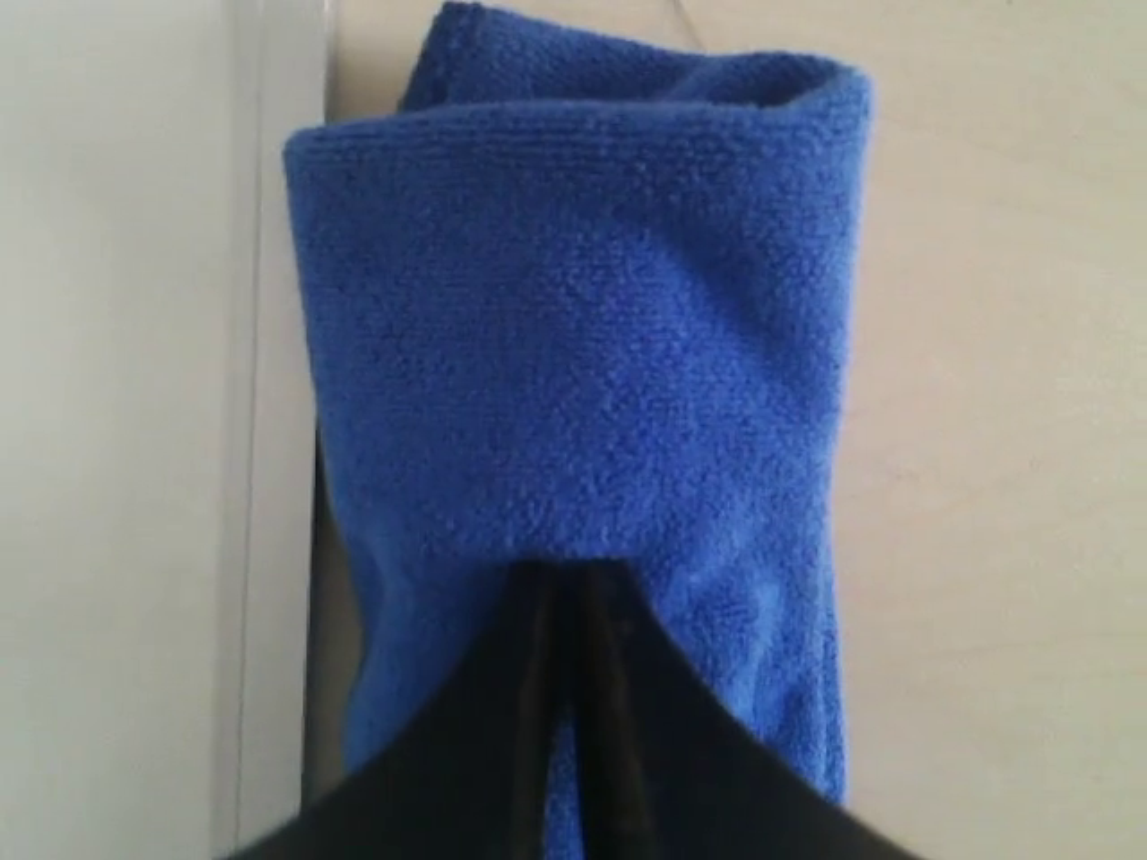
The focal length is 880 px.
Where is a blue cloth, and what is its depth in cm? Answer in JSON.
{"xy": [576, 267], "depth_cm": 10.7}
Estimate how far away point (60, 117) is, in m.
0.137
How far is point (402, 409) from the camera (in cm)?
11.3
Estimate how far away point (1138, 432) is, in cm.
16.4
